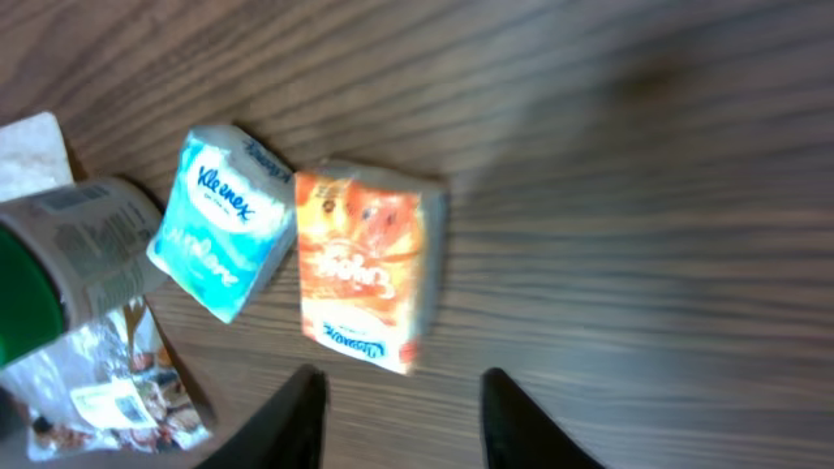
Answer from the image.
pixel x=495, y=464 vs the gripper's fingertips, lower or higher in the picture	lower
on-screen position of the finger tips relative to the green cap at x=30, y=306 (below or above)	below
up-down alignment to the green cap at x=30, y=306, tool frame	2.6 centimetres down
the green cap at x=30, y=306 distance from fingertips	17.1 centimetres
